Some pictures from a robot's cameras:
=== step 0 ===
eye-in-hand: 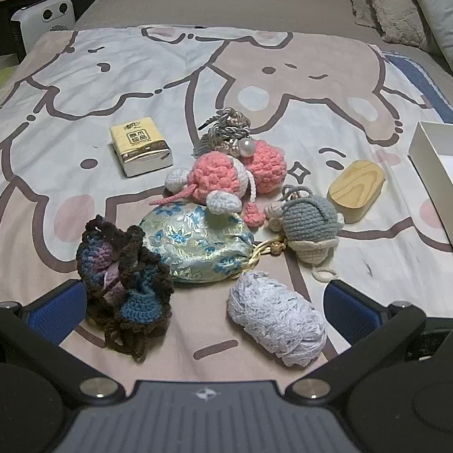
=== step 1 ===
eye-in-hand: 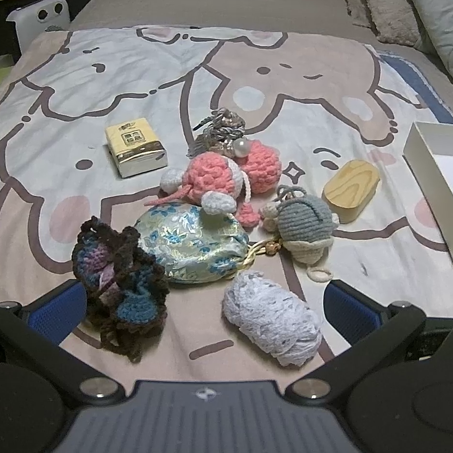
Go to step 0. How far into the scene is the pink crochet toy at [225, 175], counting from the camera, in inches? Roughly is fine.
~12 inches
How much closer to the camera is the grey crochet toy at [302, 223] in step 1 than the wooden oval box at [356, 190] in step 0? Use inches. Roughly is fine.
2 inches
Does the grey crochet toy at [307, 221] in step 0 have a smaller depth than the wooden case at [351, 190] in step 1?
Yes
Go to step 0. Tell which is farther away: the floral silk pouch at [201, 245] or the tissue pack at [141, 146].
The tissue pack
